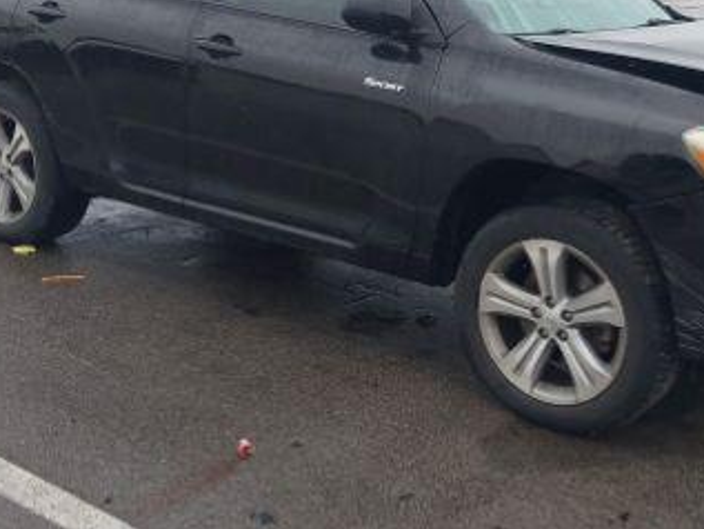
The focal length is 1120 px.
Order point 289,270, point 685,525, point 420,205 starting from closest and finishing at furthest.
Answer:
point 685,525, point 420,205, point 289,270

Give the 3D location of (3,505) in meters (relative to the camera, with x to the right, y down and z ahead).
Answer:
(-1.02, 0.70, 3.39)

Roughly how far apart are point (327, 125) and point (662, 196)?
1.34 m

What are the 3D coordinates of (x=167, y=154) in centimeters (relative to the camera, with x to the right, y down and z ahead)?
(-79, -47, 481)

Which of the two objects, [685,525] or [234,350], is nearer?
[685,525]

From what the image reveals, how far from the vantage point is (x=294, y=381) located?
4.27 metres

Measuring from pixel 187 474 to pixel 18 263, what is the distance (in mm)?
2296

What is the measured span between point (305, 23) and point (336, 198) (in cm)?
70

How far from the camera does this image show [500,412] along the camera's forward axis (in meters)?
4.05

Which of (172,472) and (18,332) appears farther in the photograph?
(18,332)

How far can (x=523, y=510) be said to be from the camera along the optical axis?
3.41 metres

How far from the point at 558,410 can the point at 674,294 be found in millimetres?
585

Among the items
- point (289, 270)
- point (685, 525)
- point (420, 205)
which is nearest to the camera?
point (685, 525)

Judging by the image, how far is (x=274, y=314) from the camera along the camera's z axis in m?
4.93

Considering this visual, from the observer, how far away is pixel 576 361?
3767 millimetres

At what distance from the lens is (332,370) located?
4.38 metres

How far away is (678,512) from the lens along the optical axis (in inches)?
135

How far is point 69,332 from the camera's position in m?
4.67

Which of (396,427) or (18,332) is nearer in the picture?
(396,427)

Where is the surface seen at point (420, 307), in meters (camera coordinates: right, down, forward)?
(0.31, 0.19, 5.08)

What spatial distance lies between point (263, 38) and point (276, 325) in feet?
4.00

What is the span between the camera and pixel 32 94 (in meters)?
5.37

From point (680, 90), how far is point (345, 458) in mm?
1611
